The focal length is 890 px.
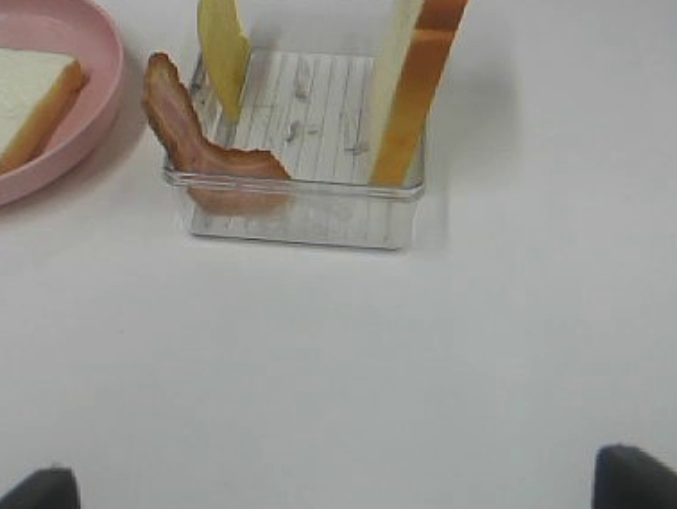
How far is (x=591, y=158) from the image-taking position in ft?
1.732

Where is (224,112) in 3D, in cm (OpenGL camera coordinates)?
(-6.8, 8.5, -53.5)

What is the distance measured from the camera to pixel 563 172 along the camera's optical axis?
520 millimetres

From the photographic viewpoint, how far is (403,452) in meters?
0.394

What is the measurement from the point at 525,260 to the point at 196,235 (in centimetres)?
17.6

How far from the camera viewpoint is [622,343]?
0.438m

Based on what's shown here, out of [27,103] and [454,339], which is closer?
[454,339]

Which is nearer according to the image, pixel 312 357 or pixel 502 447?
pixel 502 447

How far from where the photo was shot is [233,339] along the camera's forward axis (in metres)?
0.436

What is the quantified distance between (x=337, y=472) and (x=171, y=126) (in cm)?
18.7

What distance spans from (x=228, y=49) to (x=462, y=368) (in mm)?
245

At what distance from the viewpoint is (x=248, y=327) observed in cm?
44.2

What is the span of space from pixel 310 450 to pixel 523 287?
0.145 metres

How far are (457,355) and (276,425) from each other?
0.094 meters

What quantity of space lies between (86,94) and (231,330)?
20.4 centimetres

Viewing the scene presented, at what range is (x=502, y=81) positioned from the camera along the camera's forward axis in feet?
1.895

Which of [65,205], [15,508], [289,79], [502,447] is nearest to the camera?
[15,508]

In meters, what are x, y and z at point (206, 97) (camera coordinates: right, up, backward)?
(-0.076, 0.090, -0.517)

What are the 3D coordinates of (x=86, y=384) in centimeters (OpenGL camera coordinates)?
(-11.8, -6.1, -41.7)

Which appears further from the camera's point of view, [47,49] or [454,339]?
[47,49]

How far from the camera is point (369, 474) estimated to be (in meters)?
0.387

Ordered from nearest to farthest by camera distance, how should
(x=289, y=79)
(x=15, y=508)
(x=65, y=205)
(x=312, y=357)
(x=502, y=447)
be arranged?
1. (x=15, y=508)
2. (x=502, y=447)
3. (x=312, y=357)
4. (x=65, y=205)
5. (x=289, y=79)

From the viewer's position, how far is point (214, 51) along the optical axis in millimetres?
516
